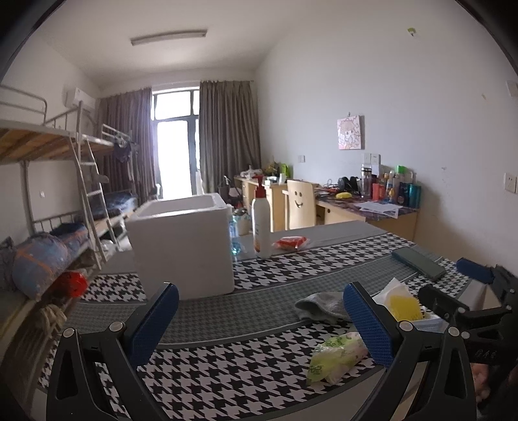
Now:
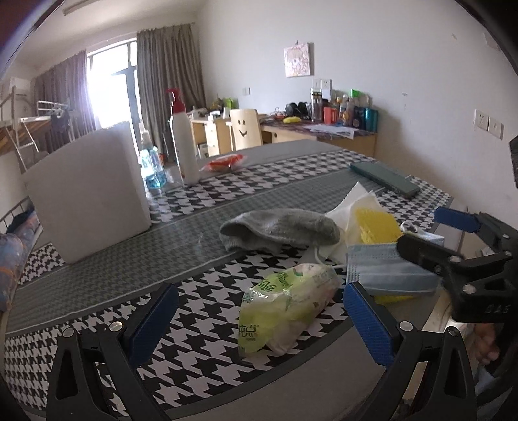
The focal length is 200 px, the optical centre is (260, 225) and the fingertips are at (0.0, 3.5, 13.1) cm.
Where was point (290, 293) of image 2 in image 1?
[344, 348]
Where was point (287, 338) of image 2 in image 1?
[338, 374]
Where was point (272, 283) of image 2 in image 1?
[333, 342]
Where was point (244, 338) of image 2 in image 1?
[312, 373]
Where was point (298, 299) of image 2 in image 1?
[347, 352]
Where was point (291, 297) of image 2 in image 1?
[344, 350]
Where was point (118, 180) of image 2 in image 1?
[217, 250]
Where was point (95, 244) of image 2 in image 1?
[183, 294]
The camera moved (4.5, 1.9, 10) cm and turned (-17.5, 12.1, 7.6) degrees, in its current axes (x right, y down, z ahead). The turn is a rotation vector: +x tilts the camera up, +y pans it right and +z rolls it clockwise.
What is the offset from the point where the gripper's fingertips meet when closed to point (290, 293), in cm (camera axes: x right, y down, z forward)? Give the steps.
Same point in image 1: (344, 348)
Lens distortion: too large to triangulate
Depth by eye ≈ 13.3 cm
Right of the camera ≈ 2.1 cm
Down from the camera ≈ 4.7 cm
From the fingertips = (right, down, depth) - fingertips = (2.1, 4.7, 13.3) - (0.0, 3.5, 13.1) = (2.1, 1.2, 0.2) cm
Between the fingers? maybe
